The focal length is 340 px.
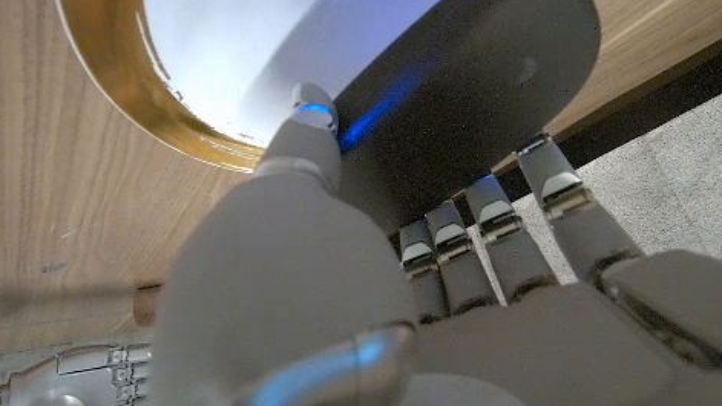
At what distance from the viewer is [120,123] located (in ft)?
0.778

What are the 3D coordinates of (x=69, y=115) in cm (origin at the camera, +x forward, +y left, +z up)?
(22.2, 17.4, 4.7)

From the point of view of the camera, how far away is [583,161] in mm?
382

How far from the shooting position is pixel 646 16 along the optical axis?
0.263 meters

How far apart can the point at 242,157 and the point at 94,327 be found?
63.7 centimetres

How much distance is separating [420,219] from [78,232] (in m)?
0.360

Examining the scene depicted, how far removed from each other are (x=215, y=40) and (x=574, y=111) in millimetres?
373

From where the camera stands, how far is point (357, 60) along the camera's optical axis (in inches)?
9.15

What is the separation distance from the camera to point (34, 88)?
0.656 ft

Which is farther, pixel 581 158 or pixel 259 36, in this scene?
pixel 581 158

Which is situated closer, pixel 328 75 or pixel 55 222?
pixel 328 75

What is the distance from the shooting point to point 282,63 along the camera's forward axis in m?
0.220

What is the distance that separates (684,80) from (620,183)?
11.0 centimetres

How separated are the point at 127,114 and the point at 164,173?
9.8 cm

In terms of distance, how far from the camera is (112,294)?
0.549 metres

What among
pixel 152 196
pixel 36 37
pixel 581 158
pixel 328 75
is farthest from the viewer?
pixel 581 158

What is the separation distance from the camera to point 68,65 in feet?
0.630

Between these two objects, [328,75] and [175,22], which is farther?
[328,75]

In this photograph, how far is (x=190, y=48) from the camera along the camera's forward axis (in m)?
0.194

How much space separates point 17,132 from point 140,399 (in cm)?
36.7

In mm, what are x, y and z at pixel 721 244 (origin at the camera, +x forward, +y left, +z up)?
(288, -336, -35)

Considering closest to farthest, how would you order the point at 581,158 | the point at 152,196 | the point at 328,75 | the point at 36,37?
1. the point at 36,37
2. the point at 328,75
3. the point at 152,196
4. the point at 581,158

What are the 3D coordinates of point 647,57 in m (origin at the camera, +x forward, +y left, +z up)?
(0.319, -0.283, 0.132)
